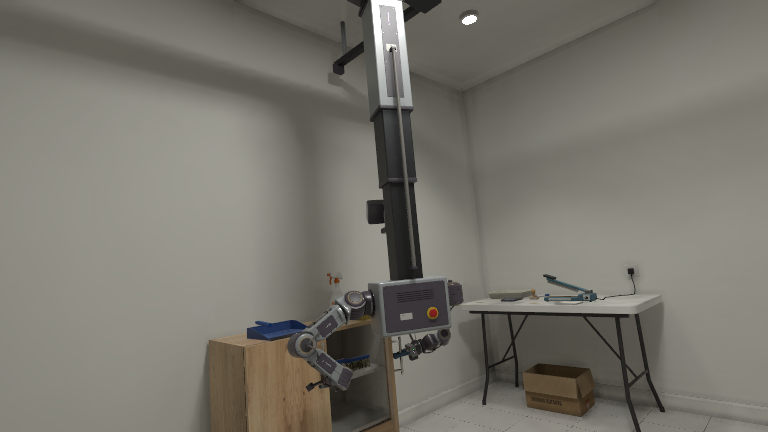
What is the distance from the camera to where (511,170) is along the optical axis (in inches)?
135.91

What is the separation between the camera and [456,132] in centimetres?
368.6

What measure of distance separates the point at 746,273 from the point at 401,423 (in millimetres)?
2304

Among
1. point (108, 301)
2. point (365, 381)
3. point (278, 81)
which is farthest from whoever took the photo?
point (278, 81)

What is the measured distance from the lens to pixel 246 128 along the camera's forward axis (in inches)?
88.77

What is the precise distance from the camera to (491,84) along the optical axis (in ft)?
11.876

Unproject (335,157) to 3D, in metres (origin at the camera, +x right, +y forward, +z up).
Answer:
(-0.326, 2.662, 0.393)

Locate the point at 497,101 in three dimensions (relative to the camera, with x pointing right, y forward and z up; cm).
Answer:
(102.3, 357.0, 103.2)

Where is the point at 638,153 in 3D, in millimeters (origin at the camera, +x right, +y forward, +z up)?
(1767, 2751, 434)

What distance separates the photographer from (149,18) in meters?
1.989

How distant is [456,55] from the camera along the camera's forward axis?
316.9 centimetres

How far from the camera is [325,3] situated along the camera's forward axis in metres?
2.423

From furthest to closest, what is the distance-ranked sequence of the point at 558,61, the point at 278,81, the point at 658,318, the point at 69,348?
1. the point at 558,61
2. the point at 658,318
3. the point at 278,81
4. the point at 69,348

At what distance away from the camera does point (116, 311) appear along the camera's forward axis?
5.609 feet

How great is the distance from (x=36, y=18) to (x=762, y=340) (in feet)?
13.144

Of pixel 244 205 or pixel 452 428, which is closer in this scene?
pixel 244 205

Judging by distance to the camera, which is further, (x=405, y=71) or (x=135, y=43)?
(x=135, y=43)

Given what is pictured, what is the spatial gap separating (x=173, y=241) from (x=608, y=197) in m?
2.833

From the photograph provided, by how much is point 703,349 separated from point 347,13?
3.077 metres

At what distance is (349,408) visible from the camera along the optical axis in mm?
2255

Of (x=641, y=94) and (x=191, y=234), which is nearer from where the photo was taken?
(x=191, y=234)

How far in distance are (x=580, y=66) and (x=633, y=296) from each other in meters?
1.743

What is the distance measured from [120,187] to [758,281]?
3.434 metres
